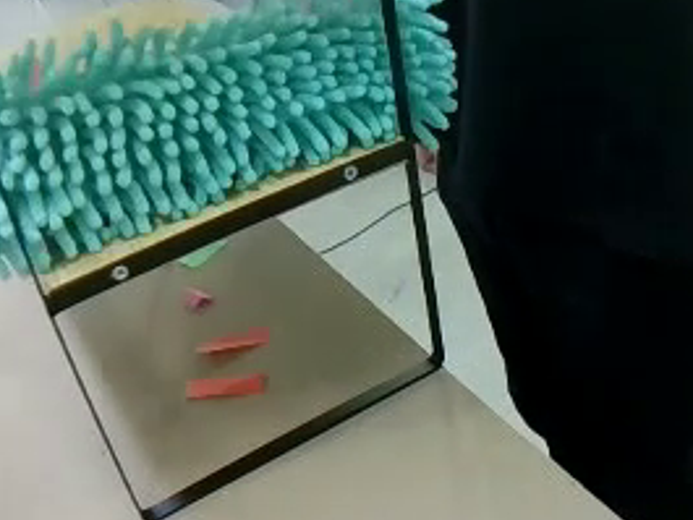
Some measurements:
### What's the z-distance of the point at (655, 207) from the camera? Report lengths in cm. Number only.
59.4

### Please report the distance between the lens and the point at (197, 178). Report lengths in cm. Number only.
46.5

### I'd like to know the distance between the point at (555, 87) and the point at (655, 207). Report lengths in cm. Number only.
10.3

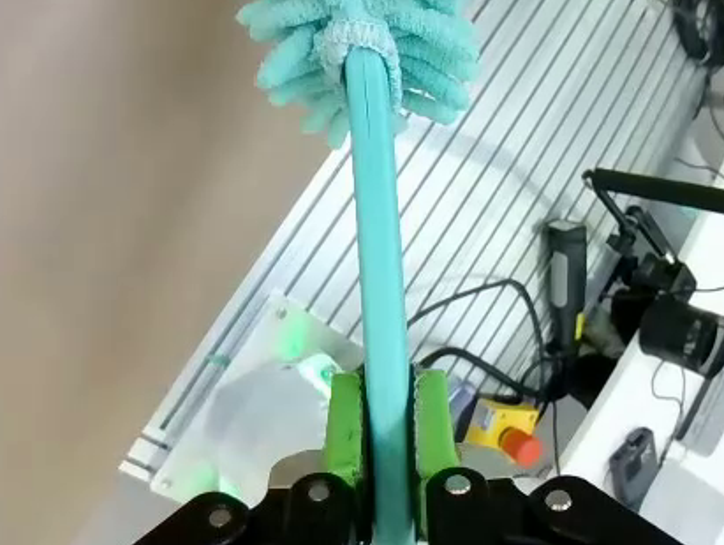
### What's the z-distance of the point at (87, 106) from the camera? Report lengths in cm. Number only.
37.0

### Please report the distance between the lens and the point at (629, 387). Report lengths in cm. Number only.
76.8

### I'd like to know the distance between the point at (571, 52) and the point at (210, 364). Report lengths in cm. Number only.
55.6

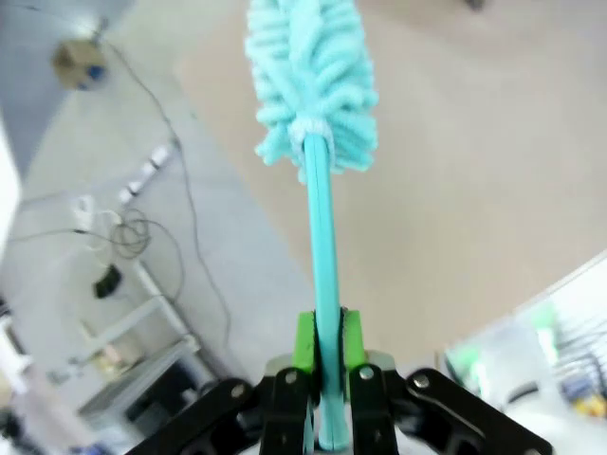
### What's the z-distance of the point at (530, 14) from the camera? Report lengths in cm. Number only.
31.3

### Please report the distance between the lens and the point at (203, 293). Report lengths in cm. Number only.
166.8

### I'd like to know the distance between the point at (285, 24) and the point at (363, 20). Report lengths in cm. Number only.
30.7

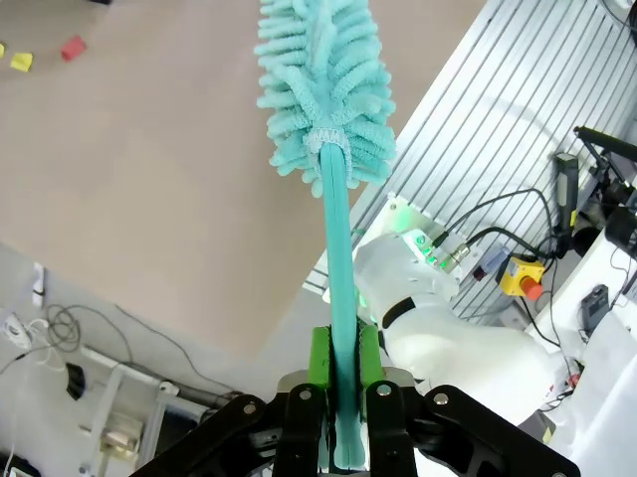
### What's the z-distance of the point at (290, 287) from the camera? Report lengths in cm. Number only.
51.0

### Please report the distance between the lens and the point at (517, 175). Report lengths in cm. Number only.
61.2

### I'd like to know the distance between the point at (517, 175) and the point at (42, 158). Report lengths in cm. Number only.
78.7

